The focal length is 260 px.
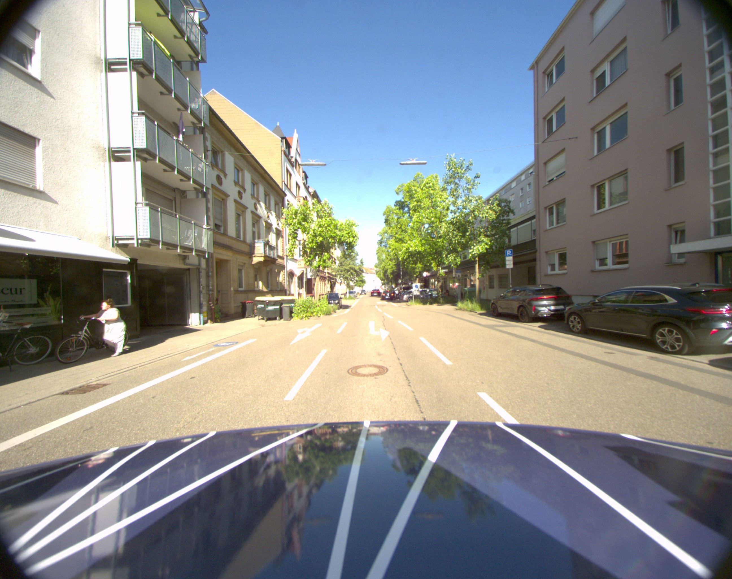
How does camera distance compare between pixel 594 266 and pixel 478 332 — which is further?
pixel 594 266

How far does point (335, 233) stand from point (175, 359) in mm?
11428

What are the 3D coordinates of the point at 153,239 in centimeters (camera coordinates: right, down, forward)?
(-684, -168, 822)

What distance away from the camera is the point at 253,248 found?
17.6 meters

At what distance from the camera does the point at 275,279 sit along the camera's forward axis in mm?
22314

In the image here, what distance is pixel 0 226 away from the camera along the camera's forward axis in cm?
576

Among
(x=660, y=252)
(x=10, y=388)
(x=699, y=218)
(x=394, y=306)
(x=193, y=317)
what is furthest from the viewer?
(x=394, y=306)

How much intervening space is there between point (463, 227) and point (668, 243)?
9.77 meters

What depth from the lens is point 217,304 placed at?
13254mm

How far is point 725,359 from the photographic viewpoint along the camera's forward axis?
18.2 ft

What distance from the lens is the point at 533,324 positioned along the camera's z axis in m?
11.0

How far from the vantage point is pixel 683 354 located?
213 inches

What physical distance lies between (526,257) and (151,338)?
22.2 meters

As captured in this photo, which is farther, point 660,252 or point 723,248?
point 660,252

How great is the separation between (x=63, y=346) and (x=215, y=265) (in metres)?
9.63

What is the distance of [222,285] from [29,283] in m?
7.78

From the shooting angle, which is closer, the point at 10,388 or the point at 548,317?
the point at 10,388

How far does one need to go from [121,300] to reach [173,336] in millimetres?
2275

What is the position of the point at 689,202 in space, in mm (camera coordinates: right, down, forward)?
(10931, -3030, 8715)

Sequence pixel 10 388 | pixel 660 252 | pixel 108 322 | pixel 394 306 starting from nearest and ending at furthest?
pixel 10 388
pixel 108 322
pixel 660 252
pixel 394 306

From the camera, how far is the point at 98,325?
21.2ft

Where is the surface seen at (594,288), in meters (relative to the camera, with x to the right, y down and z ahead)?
(11.08, -0.20, 12.51)

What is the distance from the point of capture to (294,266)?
27.9 meters
